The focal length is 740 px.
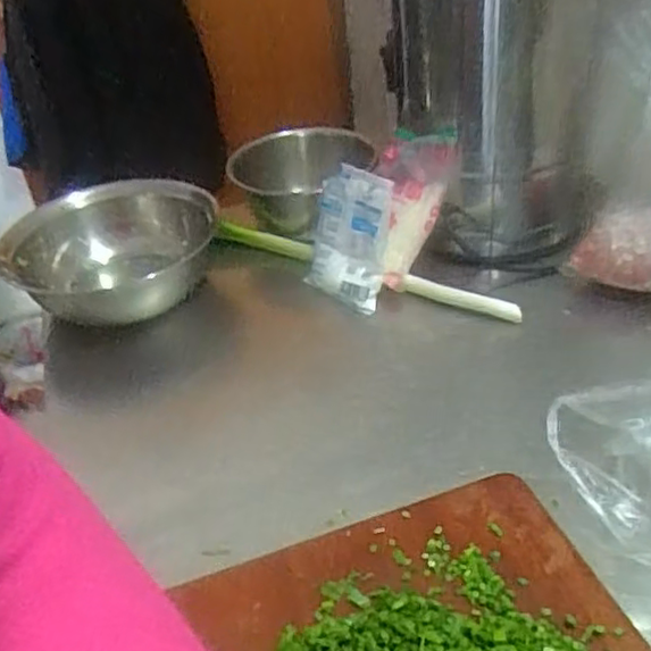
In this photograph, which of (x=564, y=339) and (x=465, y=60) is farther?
(x=465, y=60)

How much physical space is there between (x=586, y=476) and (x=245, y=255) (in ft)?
1.963

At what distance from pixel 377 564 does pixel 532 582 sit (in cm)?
11.4

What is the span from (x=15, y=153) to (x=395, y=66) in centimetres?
120.7

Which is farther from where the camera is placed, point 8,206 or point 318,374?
point 8,206

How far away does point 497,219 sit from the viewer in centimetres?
92.2

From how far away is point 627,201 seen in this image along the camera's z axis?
2.823ft

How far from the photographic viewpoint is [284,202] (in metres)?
1.026

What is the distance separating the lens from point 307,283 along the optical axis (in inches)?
37.31

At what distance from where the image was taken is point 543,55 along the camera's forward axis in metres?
1.087

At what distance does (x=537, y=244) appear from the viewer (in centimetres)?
92.2

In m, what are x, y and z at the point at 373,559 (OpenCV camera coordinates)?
(0.037, 0.179, 0.565)

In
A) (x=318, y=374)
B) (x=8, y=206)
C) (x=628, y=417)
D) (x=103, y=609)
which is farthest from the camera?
(x=8, y=206)

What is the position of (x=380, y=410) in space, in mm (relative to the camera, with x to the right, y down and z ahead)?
(55, 85, 738)

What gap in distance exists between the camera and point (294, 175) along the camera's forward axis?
1.124 meters

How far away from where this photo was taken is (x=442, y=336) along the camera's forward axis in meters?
0.830

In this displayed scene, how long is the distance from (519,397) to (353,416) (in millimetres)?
163

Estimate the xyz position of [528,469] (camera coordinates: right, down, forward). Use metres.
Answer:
(0.180, 0.128, 0.652)

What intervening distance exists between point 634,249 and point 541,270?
12.0cm

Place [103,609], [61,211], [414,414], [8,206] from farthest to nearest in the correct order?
[8,206] → [61,211] → [414,414] → [103,609]

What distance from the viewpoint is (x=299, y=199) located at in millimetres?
1005

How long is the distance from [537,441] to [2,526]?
497 millimetres

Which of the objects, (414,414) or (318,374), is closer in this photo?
(414,414)
